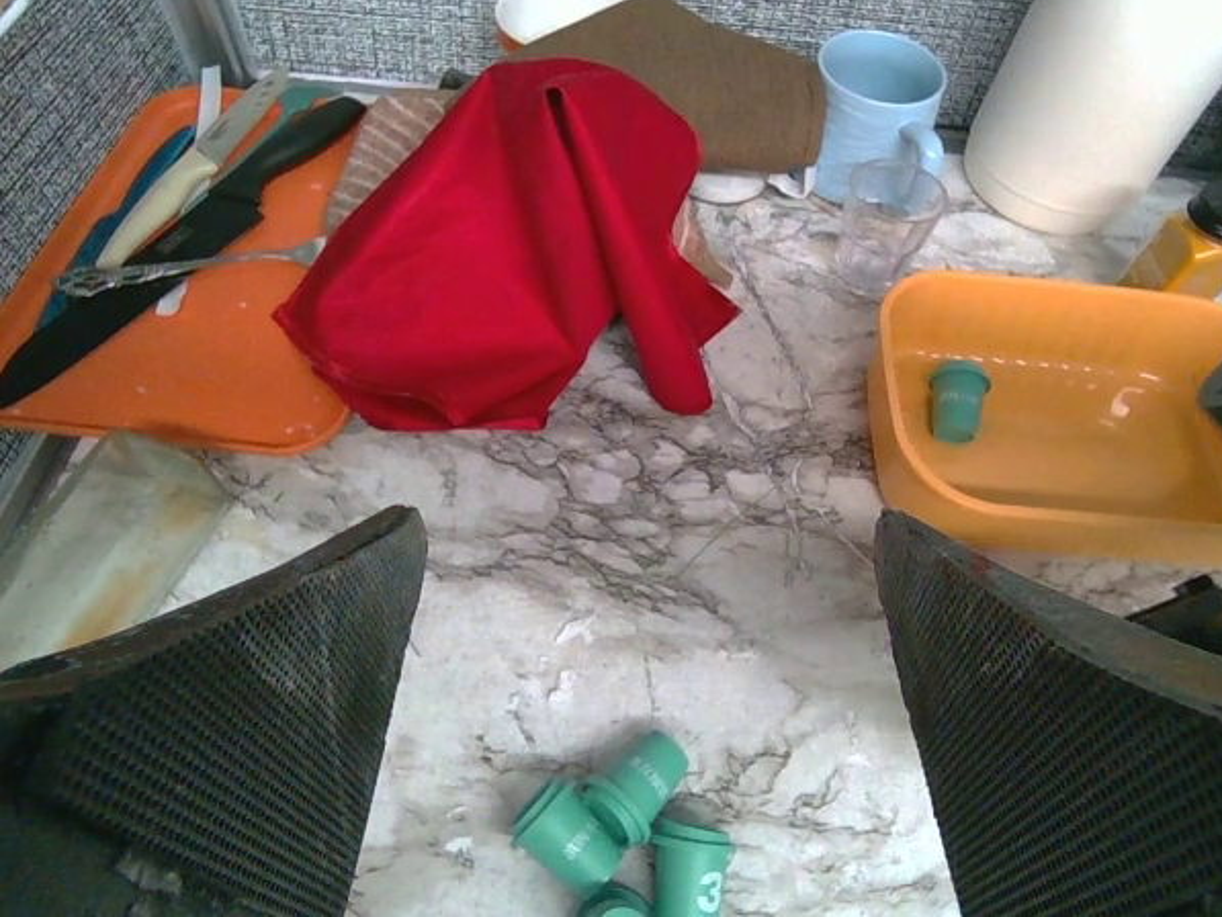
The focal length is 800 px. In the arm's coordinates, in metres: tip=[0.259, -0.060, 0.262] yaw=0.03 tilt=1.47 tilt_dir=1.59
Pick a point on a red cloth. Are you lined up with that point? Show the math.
Red cloth: at (502, 242)
Where the gripper would land if lowered vertically: (594, 770)
Gap right in the picture ~ -0.063 m
Gap up in the picture ~ 0.272 m
Picture right, in the arm's axes = (cos(yaw), sin(yaw)) = (cos(0.03), sin(0.03)) = (1.000, 0.030)
Picture up, in the arm's axes = (-sin(yaw), cos(yaw)) = (-0.030, 1.000)
Move = gap right * picture right + gap up * picture up = -0.063 * (1.000, 0.030) + 0.272 * (-0.030, 1.000) = (-0.071, 0.270) m
New position = tip + move = (0.259, -0.060) + (-0.071, 0.270) = (0.188, 0.210) m
Distance to move = sqrt((-0.071)**2 + 0.270**2) = 0.279 m
Lined up (within 0.02 m)? 0.279 >= 0.02, so no
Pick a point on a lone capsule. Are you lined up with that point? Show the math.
Lone capsule: at (956, 398)
Where the gripper would land if lowered vertically: (594, 770)
Gap right in the picture ~ 0.203 m
Gap up in the picture ~ 0.205 m
Picture right, in the arm's axes = (cos(yaw), sin(yaw)) = (cos(0.03), sin(0.03)) = (1.000, 0.030)
Picture up, in the arm's axes = (-sin(yaw), cos(yaw)) = (-0.030, 1.000)
Move = gap right * picture right + gap up * picture up = 0.203 * (1.000, 0.030) + 0.205 * (-0.030, 1.000) = (0.197, 0.211) m
New position = tip + move = (0.259, -0.060) + (0.197, 0.211) = (0.456, 0.151) m
Distance to move = sqrt(0.197**2 + 0.211**2) = 0.289 m
Lined up (within 0.02 m)? 0.289 >= 0.02, so no
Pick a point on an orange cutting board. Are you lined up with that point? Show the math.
Orange cutting board: at (207, 373)
Where the gripper would land if lowered vertically: (594, 770)
Gap right in the picture ~ -0.234 m
Gap up in the picture ~ 0.218 m
Picture right, in the arm's axes = (cos(yaw), sin(yaw)) = (cos(0.03), sin(0.03)) = (1.000, 0.030)
Picture up, in the arm's axes = (-sin(yaw), cos(yaw)) = (-0.030, 1.000)
Move = gap right * picture right + gap up * picture up = -0.234 * (1.000, 0.030) + 0.218 * (-0.030, 1.000) = (-0.241, 0.211) m
New position = tip + move = (0.259, -0.060) + (-0.241, 0.211) = (0.018, 0.151) m
Distance to move = sqrt((-0.241)**2 + 0.211**2) = 0.320 m
Lined up (within 0.02 m)? 0.320 >= 0.02, so no
